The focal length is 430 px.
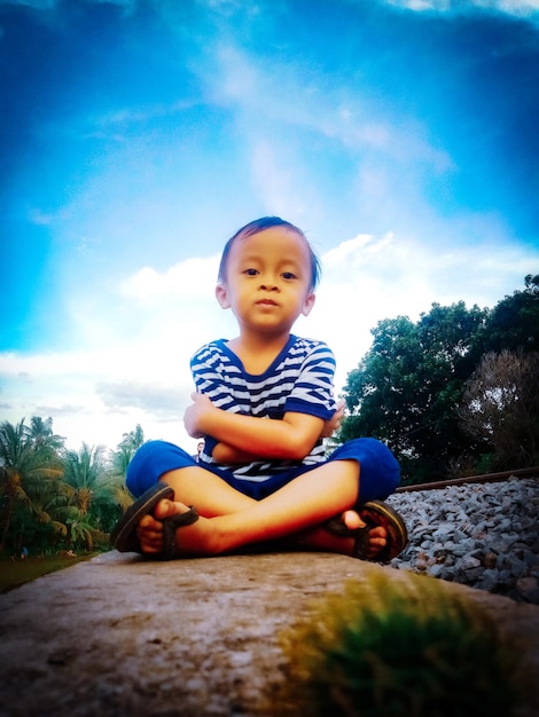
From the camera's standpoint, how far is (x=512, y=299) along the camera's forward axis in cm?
1920

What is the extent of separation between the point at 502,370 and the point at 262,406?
15.7 meters

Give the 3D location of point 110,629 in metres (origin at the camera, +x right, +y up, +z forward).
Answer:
(-0.32, -0.55, 0.88)

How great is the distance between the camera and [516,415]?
13734 millimetres

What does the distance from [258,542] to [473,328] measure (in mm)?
20783

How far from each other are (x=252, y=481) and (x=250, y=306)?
2.94 ft

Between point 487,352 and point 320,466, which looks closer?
point 320,466

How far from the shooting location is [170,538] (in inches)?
63.2

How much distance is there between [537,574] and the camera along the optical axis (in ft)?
7.40

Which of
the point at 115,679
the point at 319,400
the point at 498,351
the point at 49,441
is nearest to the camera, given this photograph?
the point at 115,679

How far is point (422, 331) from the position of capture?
20312 millimetres

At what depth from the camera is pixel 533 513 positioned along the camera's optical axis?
3609 millimetres

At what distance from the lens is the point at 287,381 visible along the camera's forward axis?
227cm

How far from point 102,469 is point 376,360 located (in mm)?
27779

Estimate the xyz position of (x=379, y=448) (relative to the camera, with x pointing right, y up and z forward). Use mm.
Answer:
(519, -426, 2027)

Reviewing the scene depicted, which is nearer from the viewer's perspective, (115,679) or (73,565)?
(115,679)

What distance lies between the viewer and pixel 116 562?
176 cm

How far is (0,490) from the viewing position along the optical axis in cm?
2530

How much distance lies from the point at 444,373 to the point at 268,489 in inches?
725

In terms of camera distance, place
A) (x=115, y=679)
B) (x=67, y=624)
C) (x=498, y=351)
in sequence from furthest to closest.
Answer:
(x=498, y=351)
(x=67, y=624)
(x=115, y=679)

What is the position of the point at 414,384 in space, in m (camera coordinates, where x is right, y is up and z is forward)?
(6.31, -1.12, 18.62)

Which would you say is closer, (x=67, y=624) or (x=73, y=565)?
(x=67, y=624)

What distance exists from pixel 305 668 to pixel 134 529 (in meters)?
1.19
